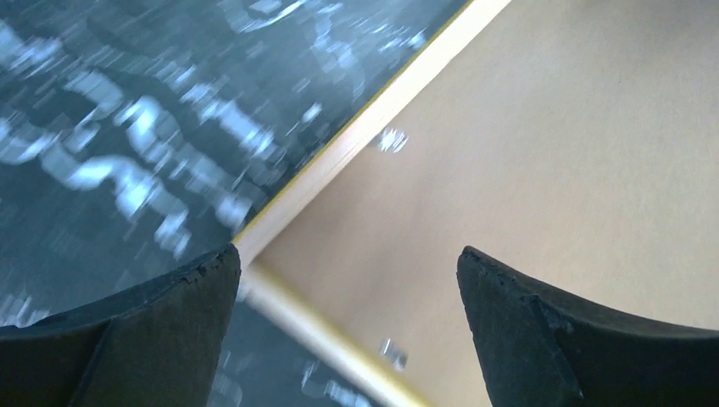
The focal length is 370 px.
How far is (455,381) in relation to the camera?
292mm

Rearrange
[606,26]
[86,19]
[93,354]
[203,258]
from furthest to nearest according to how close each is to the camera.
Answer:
[606,26] > [86,19] > [203,258] > [93,354]

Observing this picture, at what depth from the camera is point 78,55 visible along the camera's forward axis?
21.0cm

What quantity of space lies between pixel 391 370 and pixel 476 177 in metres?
0.161

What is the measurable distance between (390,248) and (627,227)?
178mm

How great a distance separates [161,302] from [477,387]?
0.282m

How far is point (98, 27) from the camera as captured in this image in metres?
0.208

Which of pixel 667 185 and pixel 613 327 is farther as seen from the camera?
pixel 667 185

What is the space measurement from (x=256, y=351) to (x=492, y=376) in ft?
0.666

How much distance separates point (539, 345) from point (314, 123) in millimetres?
184

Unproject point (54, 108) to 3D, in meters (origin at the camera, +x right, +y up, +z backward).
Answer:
(-0.179, 0.059, -0.217)

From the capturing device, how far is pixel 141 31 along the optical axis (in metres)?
0.210

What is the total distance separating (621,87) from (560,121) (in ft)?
0.155

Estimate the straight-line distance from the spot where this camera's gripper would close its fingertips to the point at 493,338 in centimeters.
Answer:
6.3

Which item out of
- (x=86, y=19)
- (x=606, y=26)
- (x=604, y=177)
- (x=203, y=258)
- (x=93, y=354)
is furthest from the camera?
(x=604, y=177)

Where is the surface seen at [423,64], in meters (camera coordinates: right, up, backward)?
(0.043, 0.086, -0.221)

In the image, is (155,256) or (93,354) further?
(155,256)

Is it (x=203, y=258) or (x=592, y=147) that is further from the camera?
(x=592, y=147)

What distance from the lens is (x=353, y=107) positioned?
232mm

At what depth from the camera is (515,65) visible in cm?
22.8

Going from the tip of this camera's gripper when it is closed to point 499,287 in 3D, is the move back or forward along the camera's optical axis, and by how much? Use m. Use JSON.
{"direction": "back", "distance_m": 0.044}

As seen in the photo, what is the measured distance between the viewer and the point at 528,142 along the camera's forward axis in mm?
243

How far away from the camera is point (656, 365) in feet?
0.169

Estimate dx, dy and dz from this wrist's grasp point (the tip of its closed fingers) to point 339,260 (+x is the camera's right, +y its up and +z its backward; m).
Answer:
(-0.007, -0.019, -0.104)

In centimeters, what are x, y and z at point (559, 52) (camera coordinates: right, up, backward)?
(13.1, 9.8, -22.9)

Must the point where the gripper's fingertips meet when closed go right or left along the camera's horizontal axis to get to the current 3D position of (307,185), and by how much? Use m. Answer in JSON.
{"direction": "left", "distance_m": 0.027}

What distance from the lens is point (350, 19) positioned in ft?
0.717
